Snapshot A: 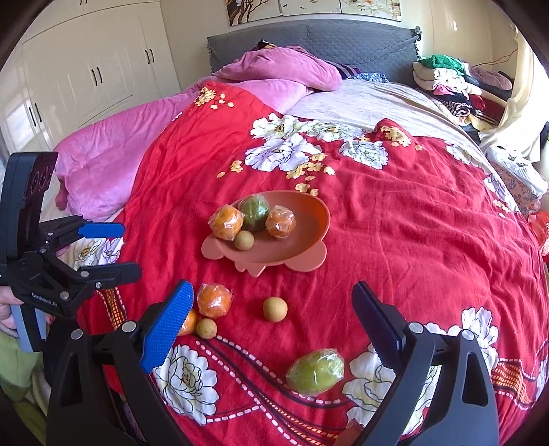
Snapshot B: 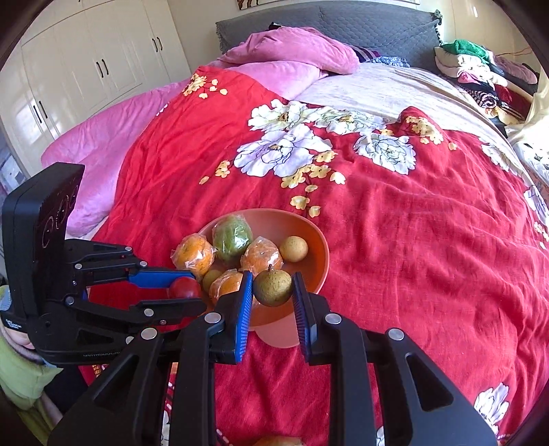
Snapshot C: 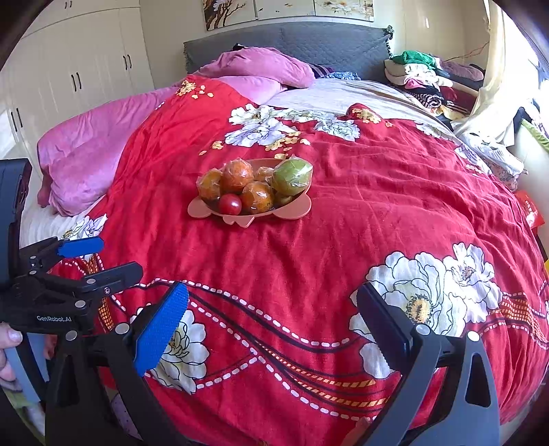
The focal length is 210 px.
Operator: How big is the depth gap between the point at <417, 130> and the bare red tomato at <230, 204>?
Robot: 7.3 inches
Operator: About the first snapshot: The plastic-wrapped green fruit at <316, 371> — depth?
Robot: 5.4 inches
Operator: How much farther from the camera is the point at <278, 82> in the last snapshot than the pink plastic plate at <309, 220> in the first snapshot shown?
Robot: 22.8 inches
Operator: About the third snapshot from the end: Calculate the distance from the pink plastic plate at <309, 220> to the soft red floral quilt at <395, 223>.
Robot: 4.7 inches
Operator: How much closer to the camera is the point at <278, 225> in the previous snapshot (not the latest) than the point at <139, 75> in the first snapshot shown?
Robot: 55.6 inches
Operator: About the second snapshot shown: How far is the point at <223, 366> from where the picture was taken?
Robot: 6.0 inches
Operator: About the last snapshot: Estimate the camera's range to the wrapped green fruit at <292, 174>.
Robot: 9.2 inches
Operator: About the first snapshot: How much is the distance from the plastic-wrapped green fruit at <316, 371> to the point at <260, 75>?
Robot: 38.0 inches
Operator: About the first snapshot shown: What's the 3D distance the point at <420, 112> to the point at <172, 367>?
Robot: 42.2 inches
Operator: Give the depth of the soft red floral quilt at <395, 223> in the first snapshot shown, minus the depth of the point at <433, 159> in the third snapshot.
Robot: -1.8 inches
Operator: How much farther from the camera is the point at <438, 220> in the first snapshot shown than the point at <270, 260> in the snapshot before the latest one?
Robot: 2.0 inches
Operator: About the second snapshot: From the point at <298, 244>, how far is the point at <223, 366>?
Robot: 5.2 inches
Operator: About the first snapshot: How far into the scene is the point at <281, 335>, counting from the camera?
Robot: 7.5 inches
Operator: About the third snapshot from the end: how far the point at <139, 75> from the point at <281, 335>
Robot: 112.7 inches
